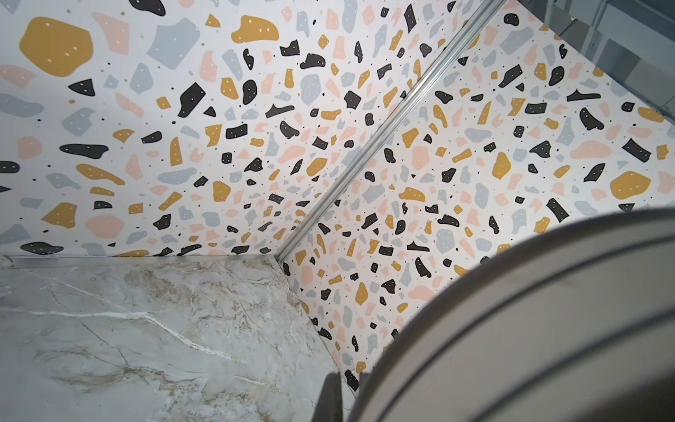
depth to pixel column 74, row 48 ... 0.36 meters
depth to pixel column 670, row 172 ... 0.53 meters
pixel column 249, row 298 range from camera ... 0.73 meters
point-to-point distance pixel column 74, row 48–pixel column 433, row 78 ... 0.72 meters
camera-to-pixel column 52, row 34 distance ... 0.35 meters
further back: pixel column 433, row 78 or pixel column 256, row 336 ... Pixel column 433, row 78
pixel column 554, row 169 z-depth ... 0.63 meters
